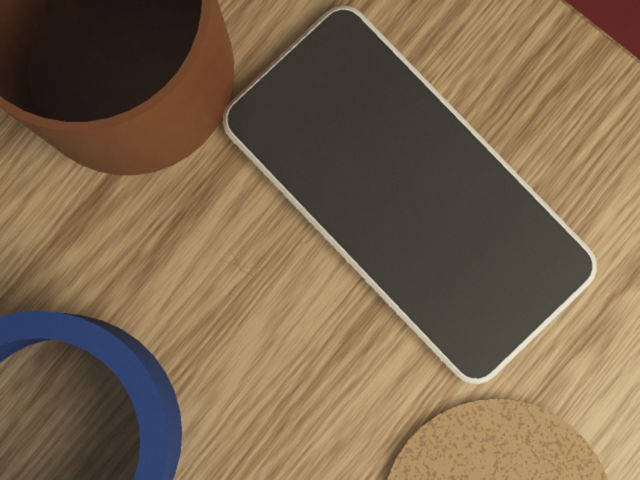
The distance from the spot at pixel [141, 45] to the phone seen at [409, 194] is 4.9 in.
Comparing the spot at pixel [211, 50] with the phone seen at [409, 194], the nearer to the camera is the spot at pixel [211, 50].
In camera coordinates, the spot at pixel [190, 128] has a depth of 19.4 in.
The depth of the spot at pixel [141, 45] is 21.1 in.
Going straight from the spot at pixel [211, 50] to the spot at pixel [190, 128] covers 2.0 in.
A string stretched from the spot at pixel [563, 265] to the spot at pixel [135, 97] would measure 7.3 in.
The distance of the spot at pixel [230, 67] from the spot at pixel [48, 373] is about 5.6 in.
From the viewpoint of this photo, the spot at pixel [135, 97] is 21.0 in away.
